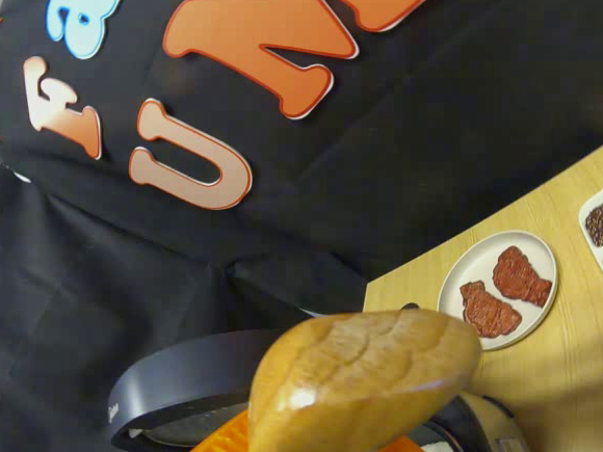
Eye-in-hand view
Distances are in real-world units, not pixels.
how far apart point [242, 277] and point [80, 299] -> 45.0 centimetres
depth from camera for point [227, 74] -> 47.9 centimetres
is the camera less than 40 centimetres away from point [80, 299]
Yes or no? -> no
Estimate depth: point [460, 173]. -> 51.7 centimetres
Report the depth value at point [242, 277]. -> 85.9 centimetres
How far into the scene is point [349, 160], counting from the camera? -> 56.2 centimetres
